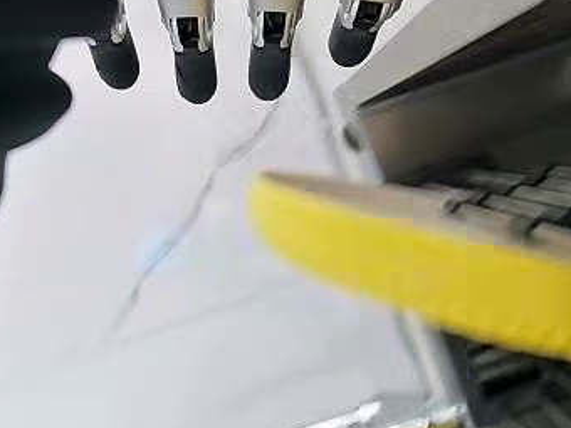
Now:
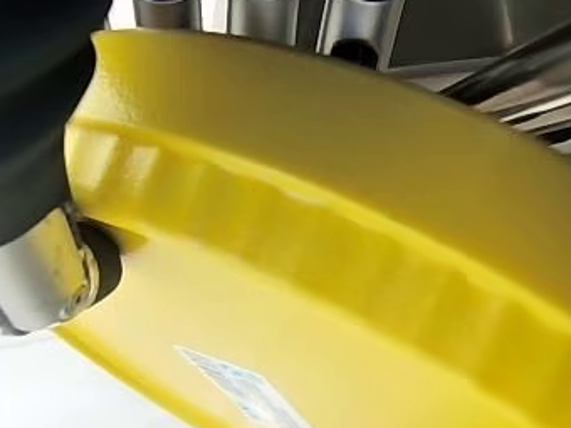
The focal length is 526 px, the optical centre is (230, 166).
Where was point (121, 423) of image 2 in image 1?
[289, 360]
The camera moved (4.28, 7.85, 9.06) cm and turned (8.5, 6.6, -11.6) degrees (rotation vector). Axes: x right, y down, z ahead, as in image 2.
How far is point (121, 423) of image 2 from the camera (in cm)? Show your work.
Same point in image 1: (289, 360)
Lens distortion: small
Without the rotation = (289, 360) rotated by (-8.5, -6.6, 11.6) degrees = (179, 456)
Shift in x = 179 - 121 = 58 px
Pixels from centre = 179 - 230 = -51 px
Depth = (focal length * move right - pixels from centre * move ahead) / shift = (526 * 4.28 - (-51) * 9.06) / 58 = (2251.28 - (-462.06)) / 58 = 2713.34 / 58 = 46.8 cm
